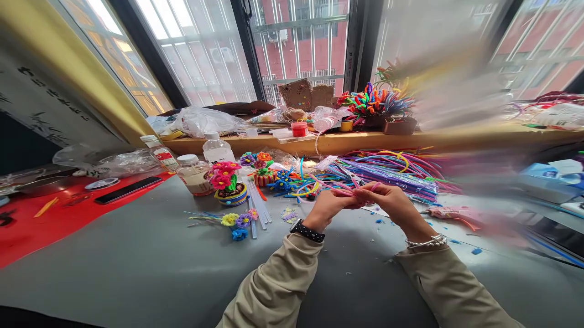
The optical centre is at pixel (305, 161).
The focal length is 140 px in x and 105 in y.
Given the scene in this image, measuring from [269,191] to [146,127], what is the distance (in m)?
0.689

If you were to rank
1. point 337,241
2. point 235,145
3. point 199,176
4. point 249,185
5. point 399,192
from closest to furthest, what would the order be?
point 399,192 < point 337,241 < point 199,176 < point 249,185 < point 235,145

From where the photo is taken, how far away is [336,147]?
0.591 m

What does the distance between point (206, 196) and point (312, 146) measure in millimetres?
439

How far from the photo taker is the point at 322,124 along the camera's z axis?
0.551 meters

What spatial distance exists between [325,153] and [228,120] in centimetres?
49.3

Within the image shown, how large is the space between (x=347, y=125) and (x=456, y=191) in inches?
17.52

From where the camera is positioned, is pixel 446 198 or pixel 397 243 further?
pixel 446 198

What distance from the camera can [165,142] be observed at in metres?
0.691

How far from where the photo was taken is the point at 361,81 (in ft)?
3.045

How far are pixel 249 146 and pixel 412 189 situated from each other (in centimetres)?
59.8

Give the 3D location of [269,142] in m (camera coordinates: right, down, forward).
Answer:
(-0.151, -0.107, 0.612)

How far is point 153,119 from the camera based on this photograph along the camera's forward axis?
870mm

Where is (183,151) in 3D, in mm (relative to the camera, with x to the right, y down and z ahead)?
(-585, -64, 700)

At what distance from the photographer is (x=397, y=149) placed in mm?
548

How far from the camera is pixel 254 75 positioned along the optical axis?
0.971 metres

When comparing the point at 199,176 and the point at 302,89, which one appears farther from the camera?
the point at 302,89

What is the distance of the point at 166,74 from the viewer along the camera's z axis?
1.035 metres

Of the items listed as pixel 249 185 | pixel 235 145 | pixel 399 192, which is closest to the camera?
pixel 399 192

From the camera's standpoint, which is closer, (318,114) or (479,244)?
(479,244)

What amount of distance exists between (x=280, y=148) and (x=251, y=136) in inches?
5.57

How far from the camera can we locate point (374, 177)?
1.401 ft

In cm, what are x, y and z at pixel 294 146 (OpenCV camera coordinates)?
(-4.3, -9.0, 62.2)
